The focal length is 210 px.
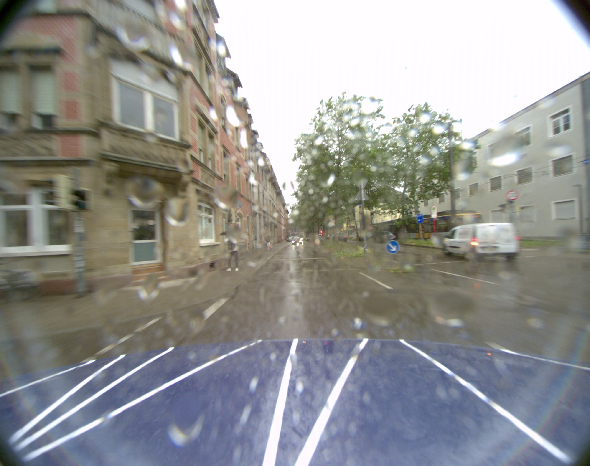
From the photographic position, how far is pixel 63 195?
5.21 metres

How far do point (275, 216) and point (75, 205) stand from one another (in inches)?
1323

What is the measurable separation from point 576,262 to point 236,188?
57.3 ft

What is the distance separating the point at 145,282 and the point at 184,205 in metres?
2.94

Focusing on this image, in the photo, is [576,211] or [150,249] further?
[576,211]

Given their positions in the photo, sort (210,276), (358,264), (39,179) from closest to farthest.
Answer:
(39,179), (210,276), (358,264)

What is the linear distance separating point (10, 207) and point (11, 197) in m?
0.70

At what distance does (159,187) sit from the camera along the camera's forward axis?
714cm

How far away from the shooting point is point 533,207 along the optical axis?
67.0 ft

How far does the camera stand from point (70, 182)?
5849 mm

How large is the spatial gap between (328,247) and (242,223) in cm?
929

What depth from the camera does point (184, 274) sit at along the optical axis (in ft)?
25.0

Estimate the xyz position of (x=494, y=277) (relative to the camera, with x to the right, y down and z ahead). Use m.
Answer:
(8.48, 1.78, 8.85)

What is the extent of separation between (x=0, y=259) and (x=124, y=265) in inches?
113

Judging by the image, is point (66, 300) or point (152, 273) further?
point (152, 273)

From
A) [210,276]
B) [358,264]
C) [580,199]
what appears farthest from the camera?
[580,199]

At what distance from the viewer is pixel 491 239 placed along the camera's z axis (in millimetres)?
8902

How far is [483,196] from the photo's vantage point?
2581 centimetres

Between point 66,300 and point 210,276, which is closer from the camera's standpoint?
point 66,300

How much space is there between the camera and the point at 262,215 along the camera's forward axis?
80.5 feet

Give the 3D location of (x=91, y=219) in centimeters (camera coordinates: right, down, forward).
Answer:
(-585, -44, 592)

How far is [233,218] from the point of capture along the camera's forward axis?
1174cm

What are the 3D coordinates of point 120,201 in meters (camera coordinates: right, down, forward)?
(-5.44, -1.05, 6.40)
